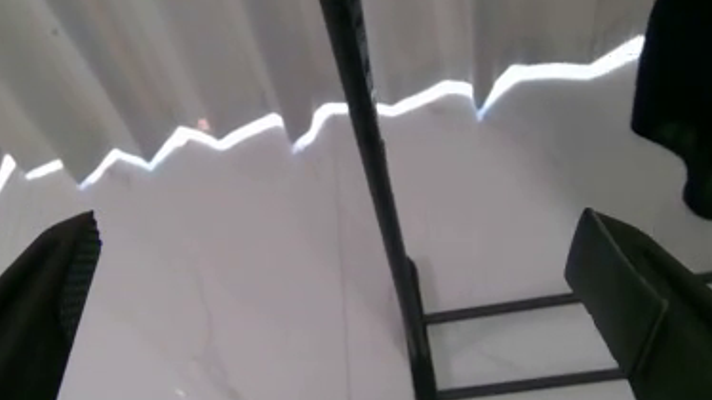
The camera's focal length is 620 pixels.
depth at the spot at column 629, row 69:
4.5 ft
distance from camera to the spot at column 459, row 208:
4.0 ft
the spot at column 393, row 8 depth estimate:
4.1 ft
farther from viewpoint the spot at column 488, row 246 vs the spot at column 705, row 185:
The spot at column 488, row 246
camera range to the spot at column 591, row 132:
4.2 ft
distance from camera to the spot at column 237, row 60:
4.3 ft
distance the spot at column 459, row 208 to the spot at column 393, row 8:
1.3 ft
